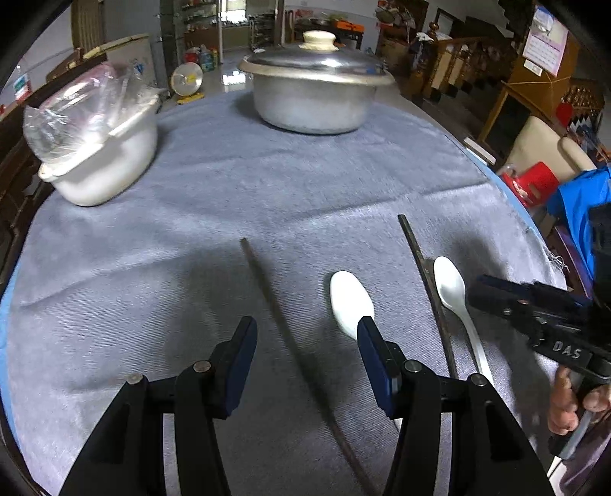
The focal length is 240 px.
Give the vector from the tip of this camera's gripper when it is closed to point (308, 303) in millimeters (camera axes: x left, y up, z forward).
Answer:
(-3, 4, 40)

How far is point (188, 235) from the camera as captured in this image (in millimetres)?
191

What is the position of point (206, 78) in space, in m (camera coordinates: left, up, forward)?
(1.320, 2.459, 2.207)

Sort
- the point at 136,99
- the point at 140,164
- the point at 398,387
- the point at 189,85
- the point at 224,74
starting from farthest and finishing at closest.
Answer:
the point at 224,74
the point at 189,85
the point at 140,164
the point at 136,99
the point at 398,387

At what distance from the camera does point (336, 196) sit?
0.230 metres

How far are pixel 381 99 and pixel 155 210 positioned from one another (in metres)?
2.719

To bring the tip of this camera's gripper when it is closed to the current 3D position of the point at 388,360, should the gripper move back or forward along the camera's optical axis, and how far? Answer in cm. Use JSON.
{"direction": "back", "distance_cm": 5.2}

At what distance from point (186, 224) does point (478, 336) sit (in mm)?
290

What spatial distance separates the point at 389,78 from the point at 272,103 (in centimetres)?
16.9

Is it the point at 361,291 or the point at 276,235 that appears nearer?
the point at 361,291

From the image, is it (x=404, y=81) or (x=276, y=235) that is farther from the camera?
(x=404, y=81)

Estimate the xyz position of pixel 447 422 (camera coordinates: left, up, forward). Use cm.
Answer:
(-11.2, -12.6, 12.6)

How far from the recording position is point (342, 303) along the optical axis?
16.6cm

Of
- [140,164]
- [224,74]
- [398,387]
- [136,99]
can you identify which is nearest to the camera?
[398,387]

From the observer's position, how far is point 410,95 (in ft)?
7.357

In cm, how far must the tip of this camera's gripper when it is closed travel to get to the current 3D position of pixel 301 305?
3.9

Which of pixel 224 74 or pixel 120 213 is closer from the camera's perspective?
pixel 120 213

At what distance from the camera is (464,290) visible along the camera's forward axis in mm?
182

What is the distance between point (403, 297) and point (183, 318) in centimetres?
17.3

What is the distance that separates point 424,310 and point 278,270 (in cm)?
12.4

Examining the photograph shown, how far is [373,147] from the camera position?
0.292 metres

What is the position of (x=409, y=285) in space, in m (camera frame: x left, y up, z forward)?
(-0.089, -0.020, 0.185)

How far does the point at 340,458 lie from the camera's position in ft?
0.374

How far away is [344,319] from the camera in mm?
160

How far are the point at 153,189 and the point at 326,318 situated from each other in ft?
0.763

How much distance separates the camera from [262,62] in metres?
0.210

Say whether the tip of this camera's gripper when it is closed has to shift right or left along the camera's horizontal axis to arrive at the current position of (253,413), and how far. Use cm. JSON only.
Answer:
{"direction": "left", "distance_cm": 3.3}
